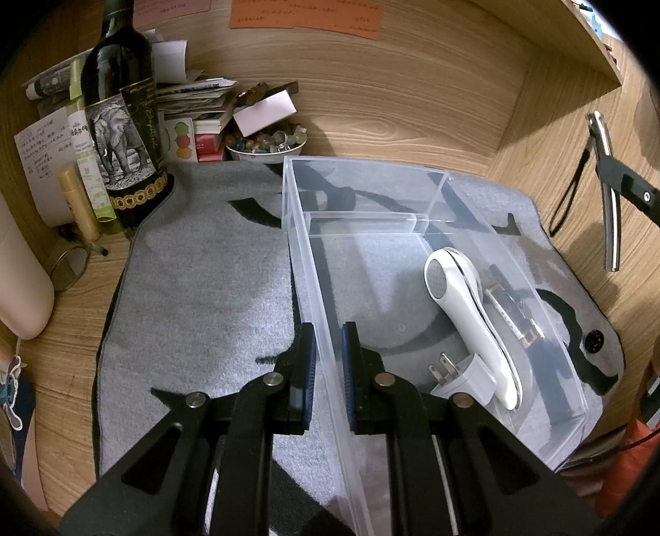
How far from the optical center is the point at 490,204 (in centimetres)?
35.0

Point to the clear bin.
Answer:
(413, 231)

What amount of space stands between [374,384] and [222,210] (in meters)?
0.228

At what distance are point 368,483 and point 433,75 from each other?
498 millimetres

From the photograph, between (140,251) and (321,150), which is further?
(321,150)

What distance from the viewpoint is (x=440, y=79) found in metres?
0.301

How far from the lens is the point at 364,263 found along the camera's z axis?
22.5 cm

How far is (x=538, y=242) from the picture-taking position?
0.314 metres

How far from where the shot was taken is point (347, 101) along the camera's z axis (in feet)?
1.059

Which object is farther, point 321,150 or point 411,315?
point 321,150

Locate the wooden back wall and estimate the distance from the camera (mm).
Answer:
[413,103], 336 mm

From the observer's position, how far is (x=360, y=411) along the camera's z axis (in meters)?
0.067

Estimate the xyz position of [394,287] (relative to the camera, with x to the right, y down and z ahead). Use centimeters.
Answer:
(5.6, 1.8, 21.2)

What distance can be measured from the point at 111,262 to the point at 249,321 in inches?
6.90

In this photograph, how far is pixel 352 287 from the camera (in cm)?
20.5

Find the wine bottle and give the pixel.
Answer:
(124, 124)

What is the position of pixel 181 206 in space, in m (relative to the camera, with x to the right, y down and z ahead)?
(-0.153, -0.062, 0.224)

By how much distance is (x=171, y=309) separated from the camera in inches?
6.52

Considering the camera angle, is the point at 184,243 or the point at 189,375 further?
the point at 184,243

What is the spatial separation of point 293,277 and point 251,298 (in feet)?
0.128
